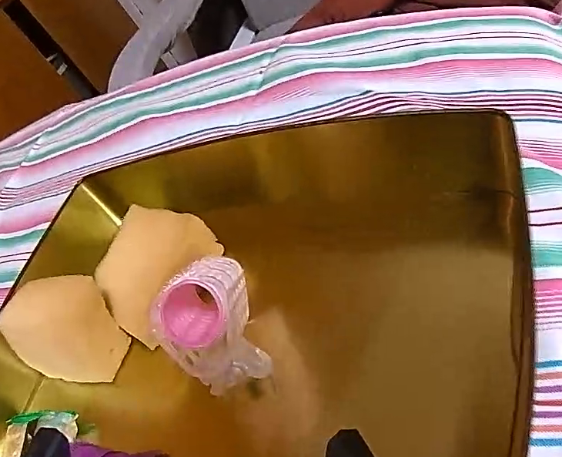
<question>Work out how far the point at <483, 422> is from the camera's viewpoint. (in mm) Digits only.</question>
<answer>159</answer>
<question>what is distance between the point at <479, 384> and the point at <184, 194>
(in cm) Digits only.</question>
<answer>20.7</answer>
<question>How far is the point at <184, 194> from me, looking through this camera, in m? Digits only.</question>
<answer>0.298</answer>
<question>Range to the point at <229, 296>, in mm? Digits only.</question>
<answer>181</answer>
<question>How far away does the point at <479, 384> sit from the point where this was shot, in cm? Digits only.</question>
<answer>17.0</answer>
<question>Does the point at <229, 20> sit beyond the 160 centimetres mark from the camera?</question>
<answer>no</answer>
